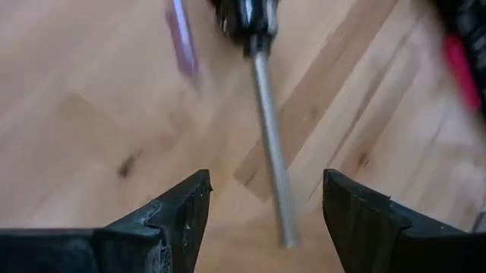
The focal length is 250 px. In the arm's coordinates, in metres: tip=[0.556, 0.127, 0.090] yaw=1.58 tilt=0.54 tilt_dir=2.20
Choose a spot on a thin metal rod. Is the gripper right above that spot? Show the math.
Thin metal rod: at (284, 204)
Going straight down, the gripper lands at: (204, 156)
Offset right in the image ≈ 0.080 m
Offset up in the image ≈ -0.051 m
Image right, in the arm's axes = (cos(yaw), sin(yaw)) = (cos(1.58), sin(1.58)) = (-0.009, 1.000)
Image up, in the arm's axes = (-sin(yaw), cos(yaw)) = (-1.000, -0.009)
Move = offset right · image right + offset up · image up = 0.080 · (-0.009, 1.000) + (-0.051) · (-1.000, -0.009) = (0.050, 0.080) m
Target = tip + move = (0.556, 0.127) + (0.050, 0.080) = (0.606, 0.207) m
Length of the move = √(0.050² + 0.080²) = 0.094 m
Lined up (within 0.02 m)? 0.094 ≥ 0.02, so no
